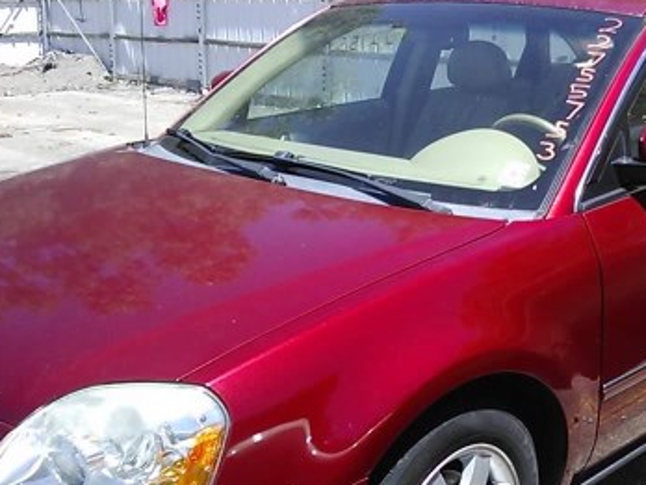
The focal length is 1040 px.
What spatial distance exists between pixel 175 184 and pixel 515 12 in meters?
1.22

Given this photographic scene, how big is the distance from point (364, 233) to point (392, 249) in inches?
5.1

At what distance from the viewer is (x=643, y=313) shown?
2882mm

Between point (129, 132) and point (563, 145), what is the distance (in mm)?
9758

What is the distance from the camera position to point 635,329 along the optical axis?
2.86 m

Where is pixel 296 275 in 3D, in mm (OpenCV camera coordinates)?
(-61, 78, 2398)

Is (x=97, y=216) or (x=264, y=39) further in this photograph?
(x=264, y=39)

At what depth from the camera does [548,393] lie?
2.60 metres

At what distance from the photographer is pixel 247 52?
47.9 feet

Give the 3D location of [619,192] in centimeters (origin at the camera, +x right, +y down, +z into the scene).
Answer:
(84, -14, 290)

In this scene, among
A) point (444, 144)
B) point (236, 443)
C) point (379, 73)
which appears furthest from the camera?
point (379, 73)

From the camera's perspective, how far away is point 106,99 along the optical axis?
15.8m

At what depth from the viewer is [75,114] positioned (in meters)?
14.0

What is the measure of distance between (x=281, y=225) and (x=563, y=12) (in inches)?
48.9

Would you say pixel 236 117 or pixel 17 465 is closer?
pixel 17 465

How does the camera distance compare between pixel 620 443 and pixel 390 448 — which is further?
pixel 620 443

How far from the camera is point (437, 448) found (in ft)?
7.61

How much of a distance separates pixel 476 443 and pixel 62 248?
1.15 m

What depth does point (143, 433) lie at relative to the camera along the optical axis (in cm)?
201

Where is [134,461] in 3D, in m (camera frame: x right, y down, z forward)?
(-0.36, 0.42, 2.00)

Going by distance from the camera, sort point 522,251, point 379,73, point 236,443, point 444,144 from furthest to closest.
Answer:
point 379,73, point 444,144, point 522,251, point 236,443

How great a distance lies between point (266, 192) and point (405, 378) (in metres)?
0.93

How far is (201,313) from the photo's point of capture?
89.1 inches
